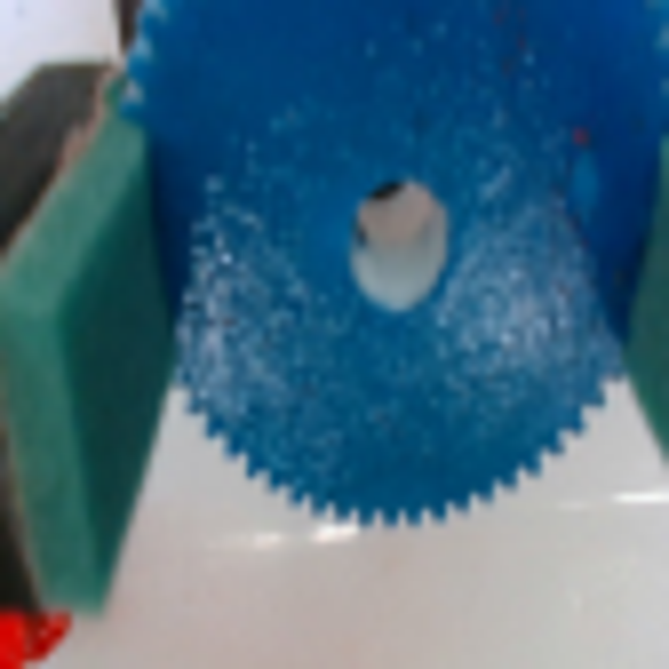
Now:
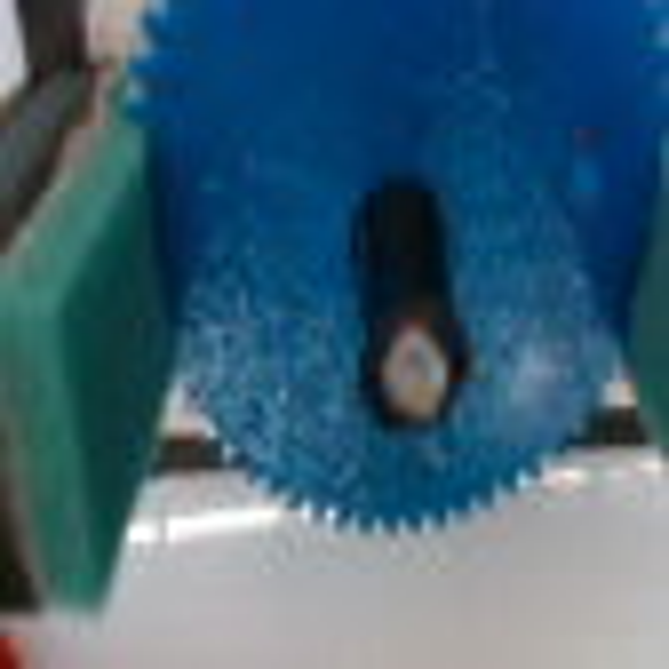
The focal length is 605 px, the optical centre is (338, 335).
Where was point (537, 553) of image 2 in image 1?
[571, 561]
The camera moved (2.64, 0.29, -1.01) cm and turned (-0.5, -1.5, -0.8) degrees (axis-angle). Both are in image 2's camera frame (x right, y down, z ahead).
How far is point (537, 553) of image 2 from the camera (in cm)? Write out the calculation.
In image 1: (571, 561)
Lens distortion: too large to triangulate
Estimated depth ≈ 34.6 cm
